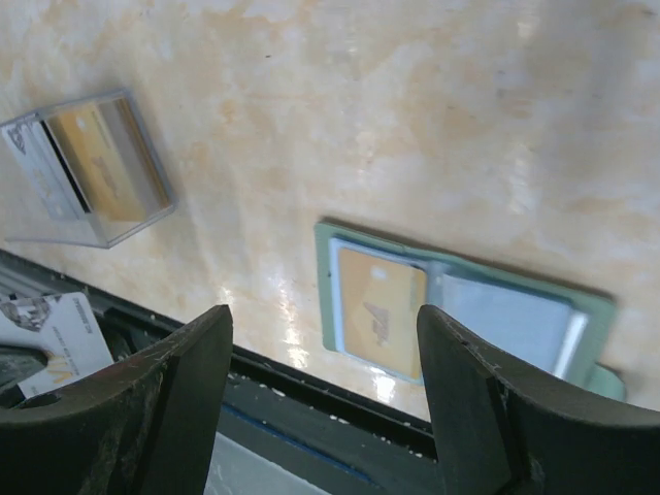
To swap the pale whitish card at 48,324 and the yellow credit card at 383,286, which way should someone at the camera slide the pale whitish card at 48,324, left or right?
(a) right
(b) left
=> (a) right
Which is nearer the left edge of the frame, the yellow credit card at 383,286 or the pale whitish card at 48,324?
(a) the pale whitish card
(b) the yellow credit card
=> (a) the pale whitish card
